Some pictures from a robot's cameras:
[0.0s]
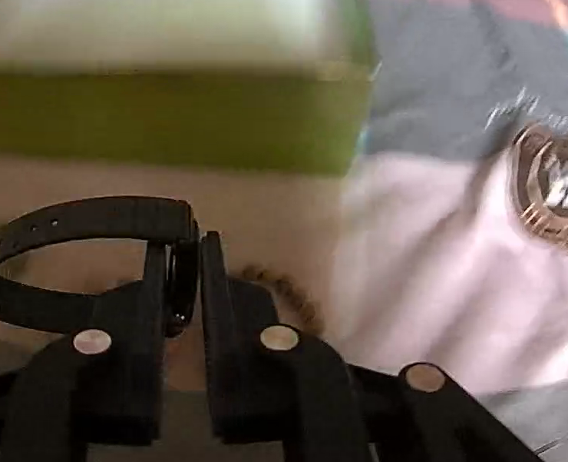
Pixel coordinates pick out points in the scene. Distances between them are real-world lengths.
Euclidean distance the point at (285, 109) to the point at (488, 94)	16.0 cm
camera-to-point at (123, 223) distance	12.2 cm
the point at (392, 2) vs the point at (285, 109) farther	The point at (392, 2)
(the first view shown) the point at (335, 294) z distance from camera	21.3 cm
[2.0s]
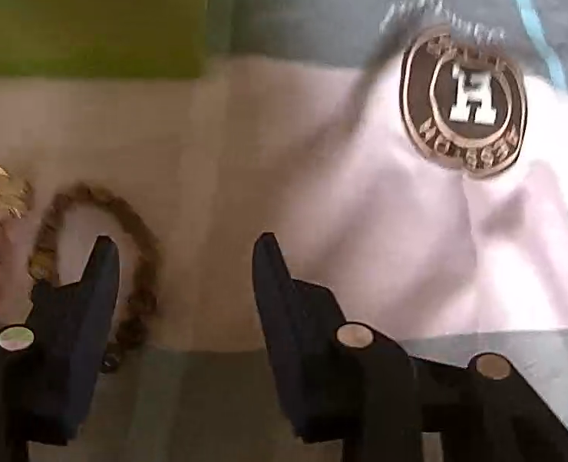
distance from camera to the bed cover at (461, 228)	20.2 cm
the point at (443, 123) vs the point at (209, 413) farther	The point at (443, 123)
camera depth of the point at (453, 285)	19.2 cm
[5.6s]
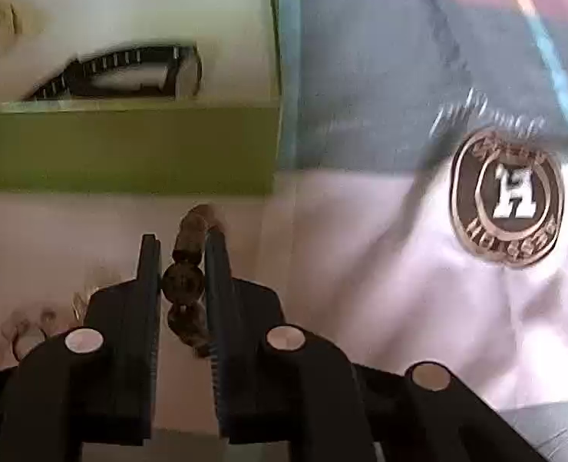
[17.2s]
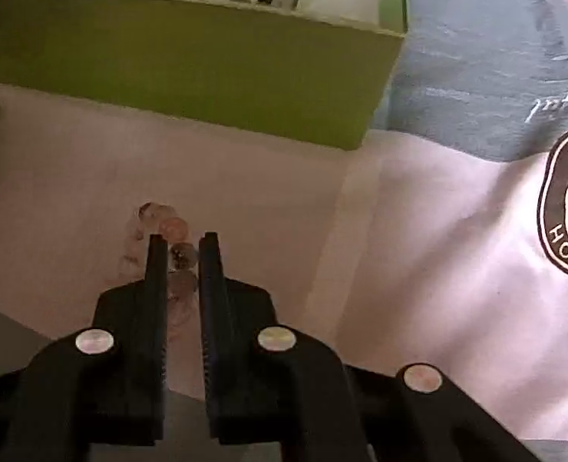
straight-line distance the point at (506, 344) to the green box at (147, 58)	18.7 cm
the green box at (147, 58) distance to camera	16.4 cm
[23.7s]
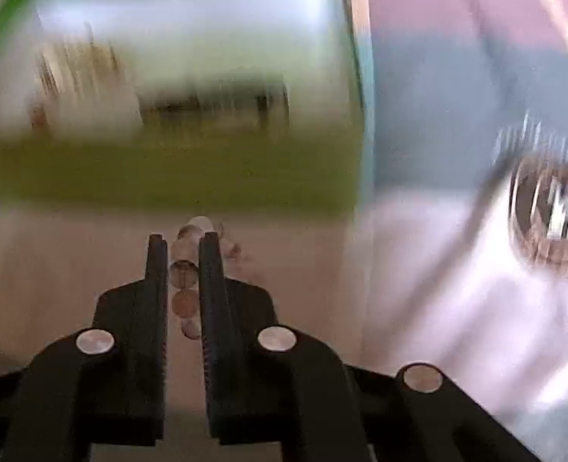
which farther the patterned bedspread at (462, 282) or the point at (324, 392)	The patterned bedspread at (462, 282)
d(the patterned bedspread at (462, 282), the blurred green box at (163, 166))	16.8 cm
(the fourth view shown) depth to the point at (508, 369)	17.7 cm
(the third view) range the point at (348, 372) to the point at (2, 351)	18.4 cm
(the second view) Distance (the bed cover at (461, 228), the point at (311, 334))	14.0 cm
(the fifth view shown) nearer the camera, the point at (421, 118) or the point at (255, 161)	The point at (255, 161)
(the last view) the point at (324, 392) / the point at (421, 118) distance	26.0 cm
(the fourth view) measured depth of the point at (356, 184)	19.9 cm
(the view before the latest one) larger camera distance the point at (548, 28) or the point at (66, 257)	The point at (548, 28)
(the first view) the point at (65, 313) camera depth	15.5 cm
